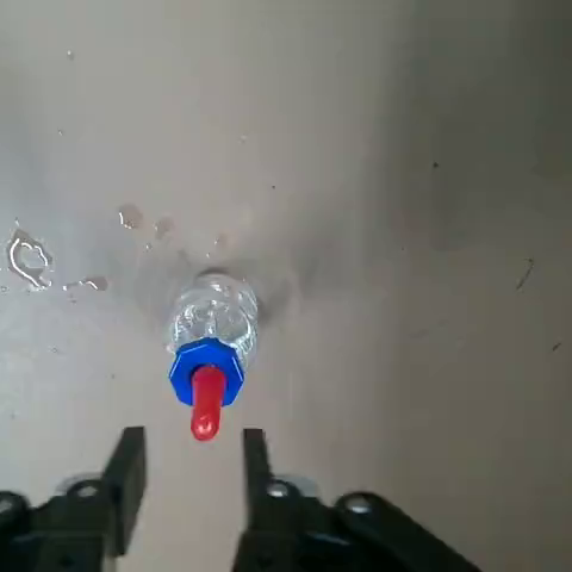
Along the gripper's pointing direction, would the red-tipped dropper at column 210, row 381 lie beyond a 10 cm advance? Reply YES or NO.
NO
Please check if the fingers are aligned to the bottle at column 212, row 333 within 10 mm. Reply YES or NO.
NO
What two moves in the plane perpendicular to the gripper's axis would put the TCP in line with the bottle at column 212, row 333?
Move the gripper 0.4 cm to the right and 2.3 cm up.
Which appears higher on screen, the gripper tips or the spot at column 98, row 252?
The spot at column 98, row 252 is higher in the photo.
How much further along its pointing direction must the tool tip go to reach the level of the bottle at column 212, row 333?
About 8.1 cm along the axis.
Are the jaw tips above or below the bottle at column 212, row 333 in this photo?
The jaw tips appear below the bottle at column 212, row 333 in the photo.
